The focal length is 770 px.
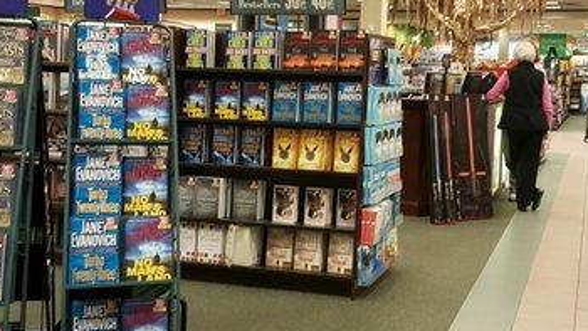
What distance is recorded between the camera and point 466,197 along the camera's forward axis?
7.63 m

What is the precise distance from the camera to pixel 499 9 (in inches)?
450

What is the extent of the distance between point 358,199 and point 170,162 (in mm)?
1894

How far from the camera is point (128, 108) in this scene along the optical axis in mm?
3367

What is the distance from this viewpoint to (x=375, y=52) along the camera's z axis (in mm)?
5112

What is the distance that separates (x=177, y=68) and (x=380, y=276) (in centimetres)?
203

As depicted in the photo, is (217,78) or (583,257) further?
(583,257)

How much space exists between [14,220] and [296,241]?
248 centimetres

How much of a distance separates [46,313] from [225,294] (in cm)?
151

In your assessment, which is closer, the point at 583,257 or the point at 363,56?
the point at 363,56

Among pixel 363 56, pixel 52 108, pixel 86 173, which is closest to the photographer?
pixel 86 173

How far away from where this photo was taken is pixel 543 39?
88.1ft

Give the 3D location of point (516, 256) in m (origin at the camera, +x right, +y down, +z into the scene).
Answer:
(1.82, 0.74, 6.31)

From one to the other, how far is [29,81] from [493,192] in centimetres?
614

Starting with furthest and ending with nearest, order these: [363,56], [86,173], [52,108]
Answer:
[52,108] → [363,56] → [86,173]

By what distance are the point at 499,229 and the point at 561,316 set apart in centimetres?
248

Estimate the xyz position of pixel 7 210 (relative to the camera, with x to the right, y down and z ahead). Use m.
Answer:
(-1.13, 0.18, 3.14)

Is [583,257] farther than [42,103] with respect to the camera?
Yes

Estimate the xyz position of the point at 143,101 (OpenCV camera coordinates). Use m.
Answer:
(-0.65, -0.28, 3.38)

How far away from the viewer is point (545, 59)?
21820mm

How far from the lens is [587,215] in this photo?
8087 mm

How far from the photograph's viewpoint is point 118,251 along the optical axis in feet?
10.7

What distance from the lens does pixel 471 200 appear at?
7.65 metres
